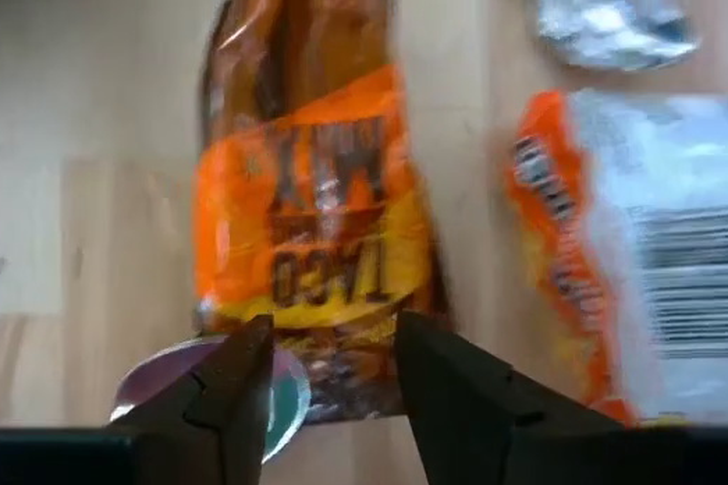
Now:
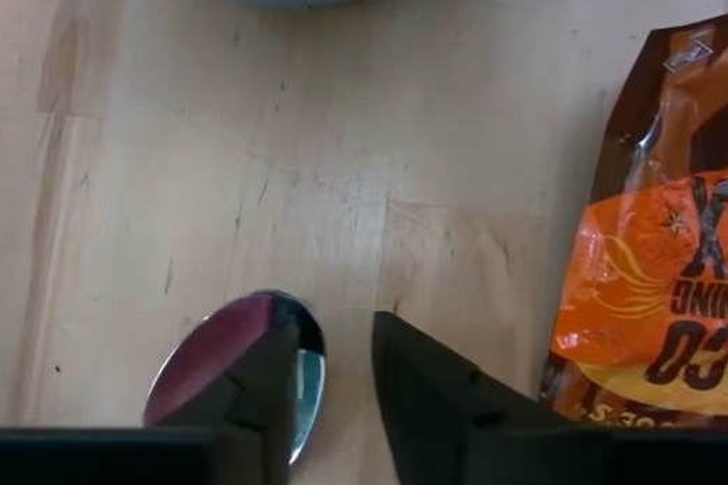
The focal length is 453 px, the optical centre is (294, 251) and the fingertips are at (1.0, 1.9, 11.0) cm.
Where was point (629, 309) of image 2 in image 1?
[239, 247]
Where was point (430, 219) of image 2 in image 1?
[100, 173]
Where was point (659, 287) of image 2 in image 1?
[254, 225]
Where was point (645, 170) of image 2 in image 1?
[222, 123]
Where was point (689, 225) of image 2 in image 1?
[267, 166]
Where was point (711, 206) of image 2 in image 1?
[285, 148]
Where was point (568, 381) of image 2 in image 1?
[213, 319]
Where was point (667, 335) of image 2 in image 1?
[273, 265]
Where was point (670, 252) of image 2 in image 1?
[254, 194]
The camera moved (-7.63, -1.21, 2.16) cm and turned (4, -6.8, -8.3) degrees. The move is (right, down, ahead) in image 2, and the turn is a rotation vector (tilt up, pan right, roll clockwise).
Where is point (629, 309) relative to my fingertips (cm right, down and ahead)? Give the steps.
Match in image 1: (239, 247)
Lens distortion: small
Corrected for the turn = (239, 247) rotated by (-4, 6.8, 8.3) degrees = (292, 275)
Disparity in x = 292 - 629 = -337 px
Pixels from centre = 292 - 294 = -2 px
Depth = (focal length * move right - pixels from centre * move ahead) / disparity = (453 * (-7.63) - (-2) * 2.16) / (-337) = (-3456.39 - (-4.32)) / (-337) = -3452.07 / (-337) = 10.2 cm
Right of the camera = (x - centre x) * depth / focal length = (629 - 294) * 10.2 / 453 = 7.5 cm
Down from the camera = (y - centre y) * depth / focal length = (309 - 251) * 10.2 / 453 = 1.3 cm
Offset = (right, down, depth) - fingertips = (7.5, 1.3, 10.2) - (1.0, 1.9, 11.0) = (6.5, -0.6, -0.8) cm
If I closed now, would that point be between the fingertips? no
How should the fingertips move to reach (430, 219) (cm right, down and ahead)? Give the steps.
Match in image 1: (100, 173)
Lens distortion: small
Corrected for the turn = (100, 173) rotated by (-4, 6.8, 8.3) degrees = (173, 186)
Disparity in x = 173 - 430 = -257 px
Pixels from centre = 173 - 294 = -121 px
Depth = (focal length * move right - pixels from centre * move ahead) / disparity = (453 * (-7.63) - (-121) * 2.16) / (-257) = (-3456.39 - (-261.36)) / (-257) = -3195.03 / (-257) = 12.4 cm
Right of the camera = (x - centre x) * depth / focal length = (430 - 294) * 12.4 / 453 = 3.7 cm
Down from the camera = (y - centre y) * depth / focal length = (219 - 251) * 12.4 / 453 = -0.9 cm
Offset = (right, down, depth) - fingertips = (3.7, -0.9, 12.4) - (1.0, 1.9, 11.0) = (2.7, -2.8, 1.4) cm
If I closed now, would that point be between the fingertips? no
